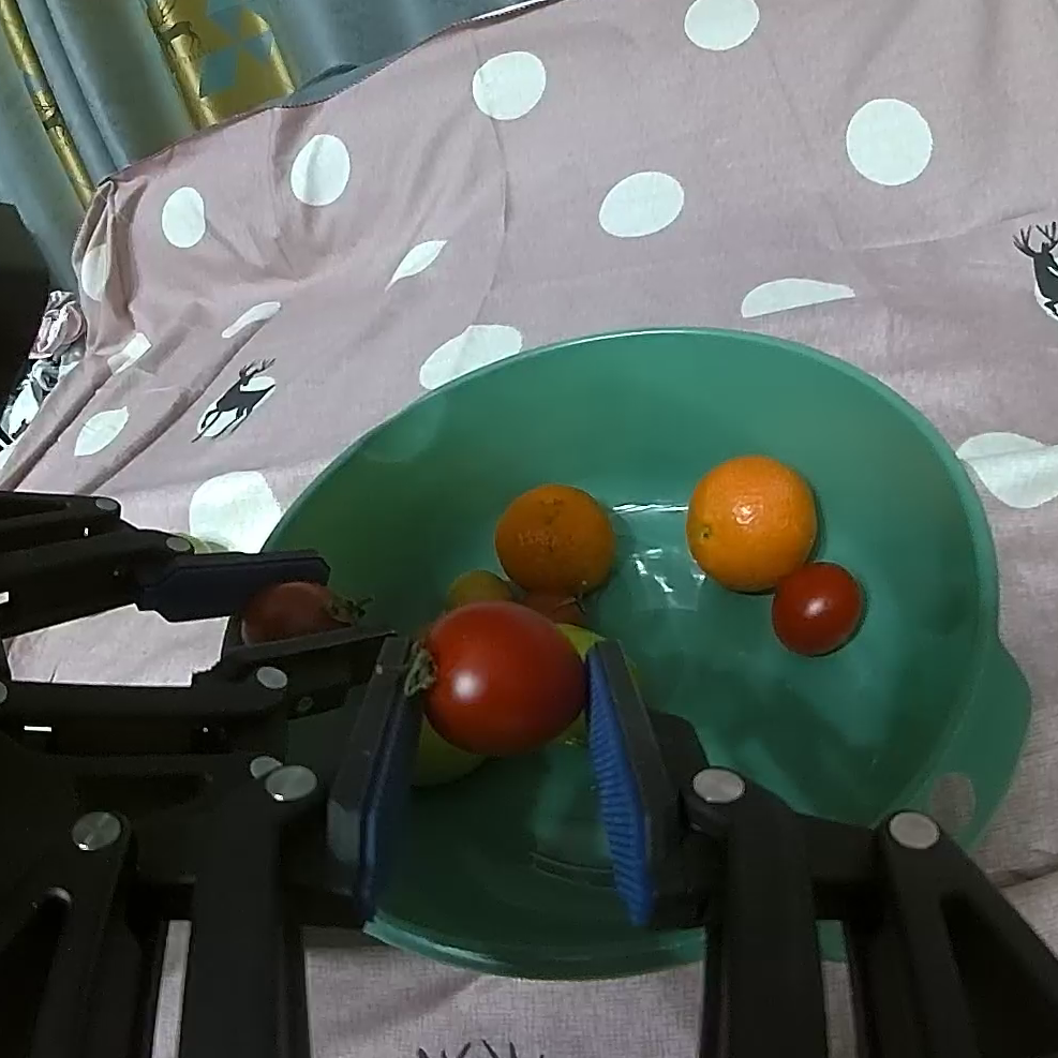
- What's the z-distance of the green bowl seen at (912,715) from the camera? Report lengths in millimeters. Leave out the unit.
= 146
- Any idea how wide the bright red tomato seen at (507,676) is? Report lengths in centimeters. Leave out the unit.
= 2.5
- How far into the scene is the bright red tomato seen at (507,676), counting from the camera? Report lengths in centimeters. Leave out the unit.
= 10.2
